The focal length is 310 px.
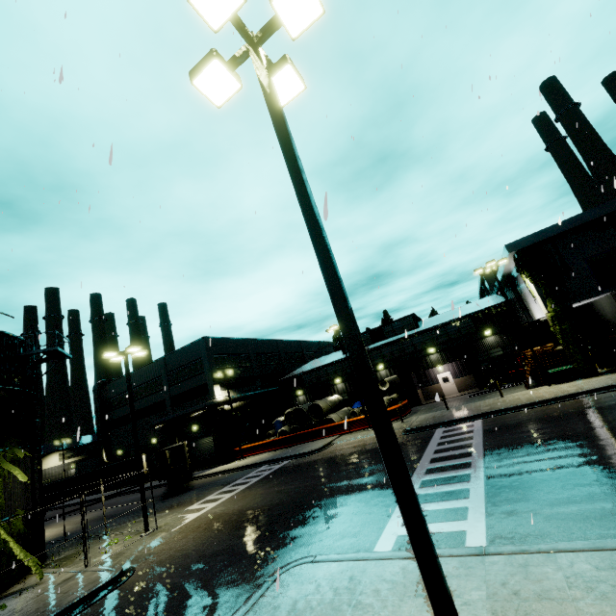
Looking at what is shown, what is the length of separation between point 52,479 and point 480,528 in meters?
76.8

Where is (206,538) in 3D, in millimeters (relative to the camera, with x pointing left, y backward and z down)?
(4353, -13203, 9882)

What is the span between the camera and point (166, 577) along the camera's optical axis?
419 inches

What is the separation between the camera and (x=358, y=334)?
147 inches

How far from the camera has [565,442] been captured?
11.8 m

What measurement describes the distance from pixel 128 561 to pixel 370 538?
427 inches

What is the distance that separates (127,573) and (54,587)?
10.2 feet

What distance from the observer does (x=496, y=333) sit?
3191 cm

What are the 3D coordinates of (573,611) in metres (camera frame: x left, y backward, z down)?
(-3.93, -4.57, 4.51)

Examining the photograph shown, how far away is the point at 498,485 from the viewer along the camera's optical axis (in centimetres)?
991

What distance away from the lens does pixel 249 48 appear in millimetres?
5109

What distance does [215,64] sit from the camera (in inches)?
206

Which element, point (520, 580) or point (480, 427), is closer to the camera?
point (520, 580)

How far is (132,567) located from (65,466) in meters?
65.7

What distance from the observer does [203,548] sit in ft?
40.1

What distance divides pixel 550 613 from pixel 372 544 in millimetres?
4889

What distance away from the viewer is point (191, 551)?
40.4 feet

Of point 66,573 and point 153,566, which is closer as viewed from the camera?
point 153,566

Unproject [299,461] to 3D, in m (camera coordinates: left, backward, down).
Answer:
(0.64, -23.97, 11.95)

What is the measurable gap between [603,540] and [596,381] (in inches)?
717

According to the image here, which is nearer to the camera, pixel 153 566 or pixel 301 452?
pixel 153 566

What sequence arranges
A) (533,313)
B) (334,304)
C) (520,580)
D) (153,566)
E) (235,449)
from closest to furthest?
(334,304) < (520,580) < (153,566) < (533,313) < (235,449)

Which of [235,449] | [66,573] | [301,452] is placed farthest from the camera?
[235,449]
